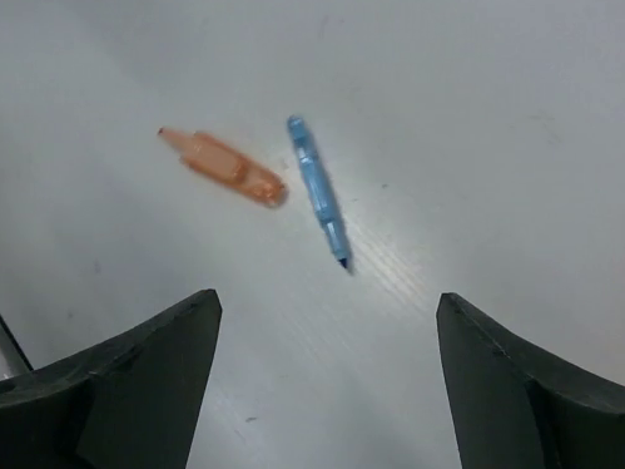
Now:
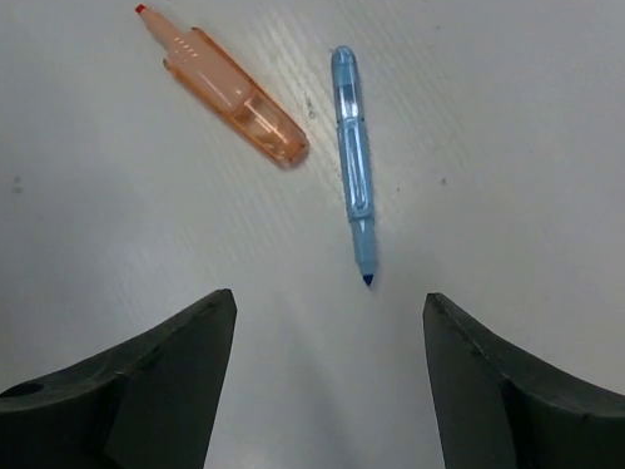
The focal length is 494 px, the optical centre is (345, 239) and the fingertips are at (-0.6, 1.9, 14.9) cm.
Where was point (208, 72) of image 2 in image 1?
[209, 157]
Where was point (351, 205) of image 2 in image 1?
[318, 212]
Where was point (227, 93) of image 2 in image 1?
[224, 168]
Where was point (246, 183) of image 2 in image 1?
[249, 224]
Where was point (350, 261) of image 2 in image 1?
[328, 254]
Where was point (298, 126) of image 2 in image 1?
[277, 176]
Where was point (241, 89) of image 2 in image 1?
[232, 163]
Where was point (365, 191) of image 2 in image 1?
[327, 201]
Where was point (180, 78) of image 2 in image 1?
[193, 166]
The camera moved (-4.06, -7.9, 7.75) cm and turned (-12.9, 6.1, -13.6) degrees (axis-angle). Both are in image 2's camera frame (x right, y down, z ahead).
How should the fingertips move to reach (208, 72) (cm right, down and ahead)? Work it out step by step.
In image 1: (209, 157)
Lens distortion: small
With the camera's turn undone = (209, 157) rotated by (12.9, -6.1, 13.6) degrees = (178, -9)
Shift in y = -9 - 72 = -81 px
Pixels from centre = -9 - 239 = -248 px
Depth = (focal length * move down - pixels from centre * move ahead) / shift = (494 * (-7.9) - (-248) * 7.75) / (-81) = (-3902.6 - (-1922)) / (-81) = -1980.6 / (-81) = 24.5 cm
Right of the camera = (x - centre x) * depth / focal length = (208 - 345) * 24.5 / 494 = -6.8 cm
Down from the camera = (y - centre y) * depth / focal length = (72 - 239) * 24.5 / 494 = -8.3 cm
From the fingertips = (right, down, depth) - fingertips = (-6.8, -8.3, 24.5) - (-0.6, 1.9, 14.9) = (-6.2, -10.2, 9.6) cm
Between the fingers? no
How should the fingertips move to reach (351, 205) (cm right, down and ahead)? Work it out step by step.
In image 1: (318, 212)
Lens distortion: small
With the camera's turn undone = (318, 212) rotated by (12.9, -6.1, 13.6) degrees = (284, 85)
Shift in y = 85 - 205 = -120 px
Pixels from centre = 85 - 239 = -154 px
Depth = (focal length * move down - pixels from centre * move ahead) / shift = (494 * (-7.9) - (-154) * 7.75) / (-120) = (-3902.6 - (-1193.5)) / (-120) = -2709.1 / (-120) = 22.6 cm
Right of the camera = (x - centre x) * depth / focal length = (351 - 345) * 22.6 / 494 = 0.3 cm
Down from the camera = (y - centre y) * depth / focal length = (205 - 239) * 22.6 / 494 = -1.6 cm
From the fingertips = (right, down, depth) - fingertips = (0.3, -1.6, 22.6) - (-0.6, 1.9, 14.9) = (0.9, -3.5, 7.7) cm
Between the fingers? no
